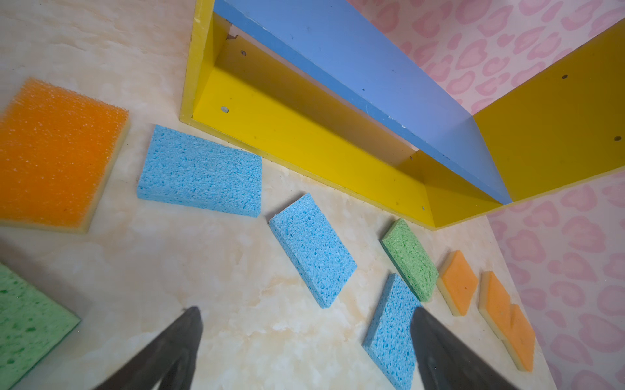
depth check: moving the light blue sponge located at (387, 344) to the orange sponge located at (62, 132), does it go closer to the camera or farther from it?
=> closer
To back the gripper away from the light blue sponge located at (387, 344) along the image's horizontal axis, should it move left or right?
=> left
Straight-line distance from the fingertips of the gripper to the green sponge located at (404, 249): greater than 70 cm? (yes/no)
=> no
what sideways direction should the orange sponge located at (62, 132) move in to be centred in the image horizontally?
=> right
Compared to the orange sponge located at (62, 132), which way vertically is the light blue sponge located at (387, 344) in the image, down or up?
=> down
